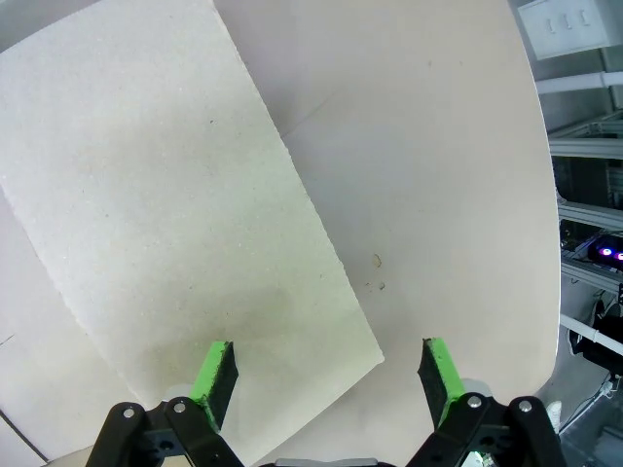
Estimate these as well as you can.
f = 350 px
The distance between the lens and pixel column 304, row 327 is 170mm.
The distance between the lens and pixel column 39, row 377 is 215mm.
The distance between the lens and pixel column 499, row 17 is 250mm.
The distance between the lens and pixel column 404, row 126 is 250mm.
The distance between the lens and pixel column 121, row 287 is 125mm.
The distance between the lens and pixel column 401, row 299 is 280mm.
